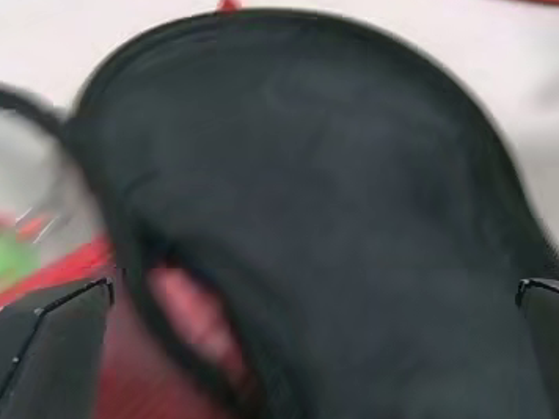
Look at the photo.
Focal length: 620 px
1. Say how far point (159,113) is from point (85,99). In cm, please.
approximately 2.9 cm
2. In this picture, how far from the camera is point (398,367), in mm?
approximately 170 mm
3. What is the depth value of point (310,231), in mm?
approximately 208 mm
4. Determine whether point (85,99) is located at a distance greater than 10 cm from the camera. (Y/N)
Y
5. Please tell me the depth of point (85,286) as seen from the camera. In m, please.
approximately 0.094 m
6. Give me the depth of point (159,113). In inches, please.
approximately 9.4 in
